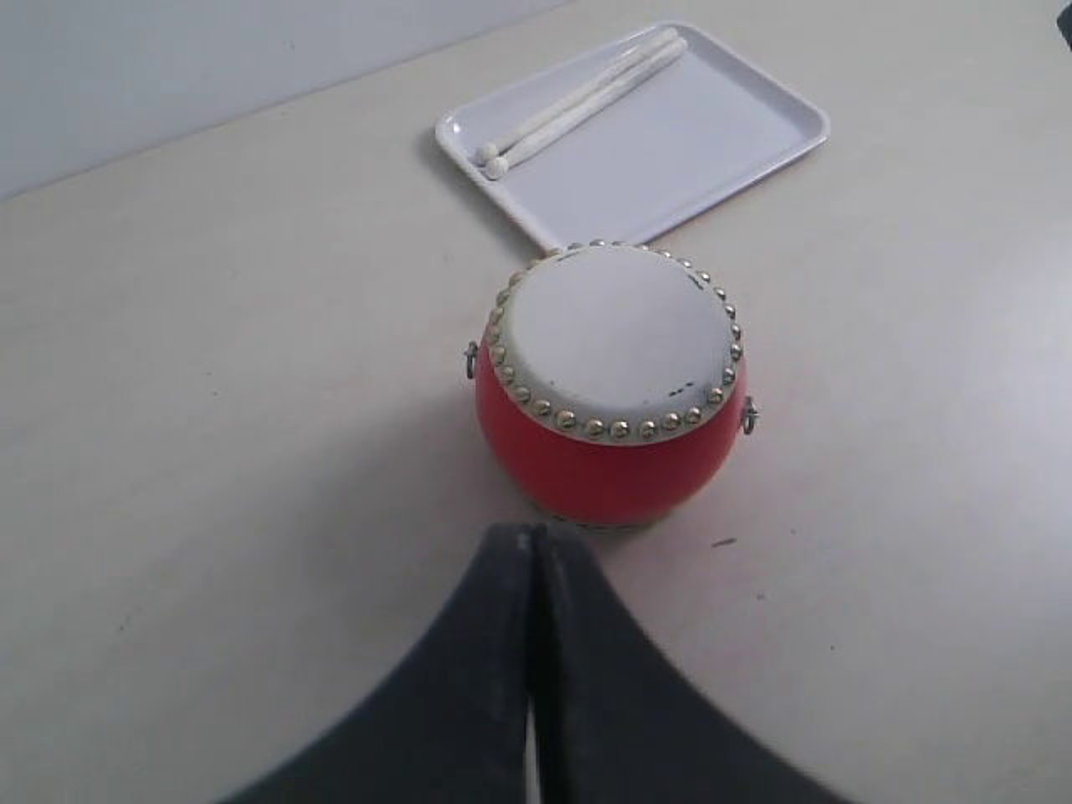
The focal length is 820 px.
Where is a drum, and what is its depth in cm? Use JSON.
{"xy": [605, 367], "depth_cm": 37.3}
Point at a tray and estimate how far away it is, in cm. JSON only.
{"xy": [709, 126], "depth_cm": 63.3}
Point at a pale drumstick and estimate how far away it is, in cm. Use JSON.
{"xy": [560, 126], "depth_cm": 62.2}
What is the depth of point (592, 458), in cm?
37.2
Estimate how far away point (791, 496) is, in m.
0.454
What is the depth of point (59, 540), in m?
0.437
